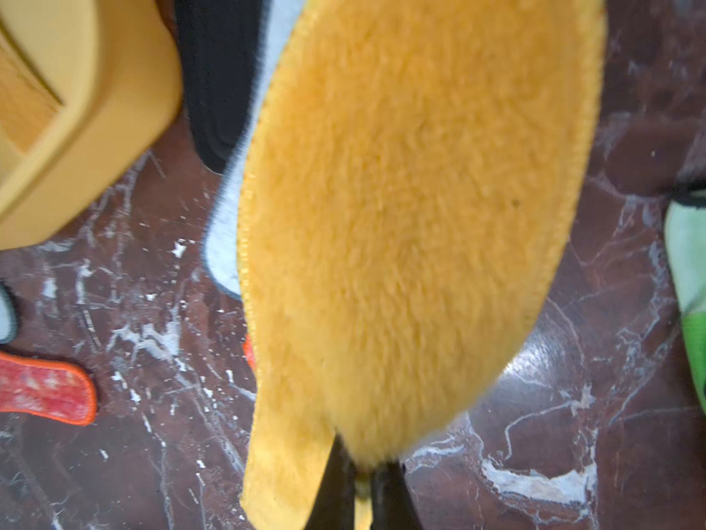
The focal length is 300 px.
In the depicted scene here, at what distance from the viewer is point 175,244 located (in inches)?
9.19

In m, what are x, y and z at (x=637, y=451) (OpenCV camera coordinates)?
(0.162, 0.099, 0.166)

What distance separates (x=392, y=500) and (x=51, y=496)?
0.478 metres

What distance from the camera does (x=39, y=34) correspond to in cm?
22.8

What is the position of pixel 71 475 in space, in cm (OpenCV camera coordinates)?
(-29.8, 20.7, 31.9)

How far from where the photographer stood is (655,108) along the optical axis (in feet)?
0.465

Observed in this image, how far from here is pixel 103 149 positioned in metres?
0.182

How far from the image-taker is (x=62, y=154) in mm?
164

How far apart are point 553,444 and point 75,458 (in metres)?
0.440

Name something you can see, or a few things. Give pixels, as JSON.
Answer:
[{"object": "yellow insole", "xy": [403, 206]}]

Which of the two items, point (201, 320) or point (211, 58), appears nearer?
point (211, 58)

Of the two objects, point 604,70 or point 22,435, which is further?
point 22,435

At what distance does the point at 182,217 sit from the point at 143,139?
2.08 inches

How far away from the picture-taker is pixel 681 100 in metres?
0.139

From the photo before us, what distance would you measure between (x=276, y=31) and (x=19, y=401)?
16.27 inches

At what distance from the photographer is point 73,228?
0.261m

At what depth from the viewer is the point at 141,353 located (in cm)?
26.2

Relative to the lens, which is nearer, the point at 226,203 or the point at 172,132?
the point at 226,203
